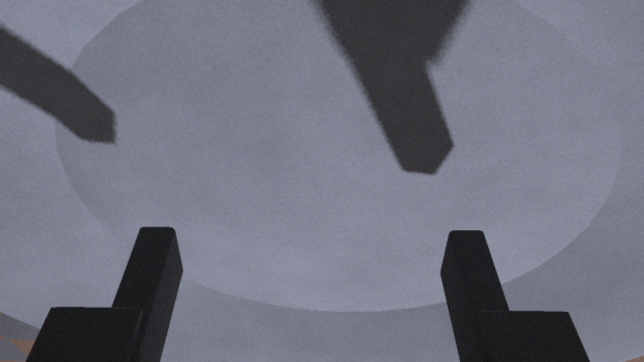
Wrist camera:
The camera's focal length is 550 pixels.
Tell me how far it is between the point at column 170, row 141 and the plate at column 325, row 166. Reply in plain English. Measured in 3D, the distance from the point at column 170, row 141 to the plate at column 325, row 166 is 4.1 centimetres.
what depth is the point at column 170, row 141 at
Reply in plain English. The point at column 170, row 141 appears at a camera distance of 14.3 centimetres.
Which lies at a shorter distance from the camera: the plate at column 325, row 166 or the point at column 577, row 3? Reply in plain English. Looking at the plate at column 325, row 166 and the point at column 577, row 3, the camera sits closer to the point at column 577, row 3.
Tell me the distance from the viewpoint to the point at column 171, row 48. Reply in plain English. The depth of the point at column 171, row 48 is 11.9 centimetres.
